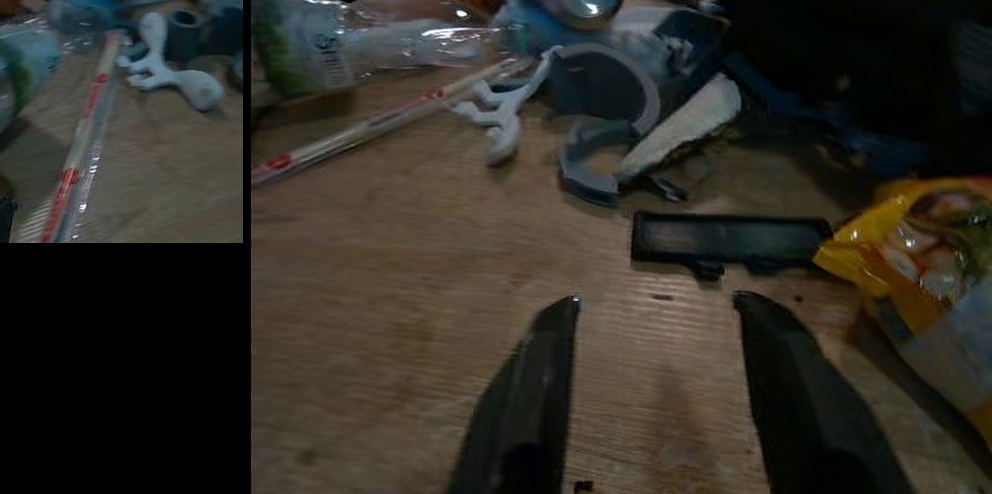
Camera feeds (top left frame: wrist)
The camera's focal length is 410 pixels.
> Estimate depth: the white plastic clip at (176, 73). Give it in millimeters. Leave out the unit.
297
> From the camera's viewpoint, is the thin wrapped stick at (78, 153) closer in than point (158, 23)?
yep
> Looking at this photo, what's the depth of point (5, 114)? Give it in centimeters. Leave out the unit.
22.0
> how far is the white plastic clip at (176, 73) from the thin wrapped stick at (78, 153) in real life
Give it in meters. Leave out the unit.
0.099
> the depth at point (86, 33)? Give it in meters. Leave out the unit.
0.350
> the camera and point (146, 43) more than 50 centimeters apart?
nope
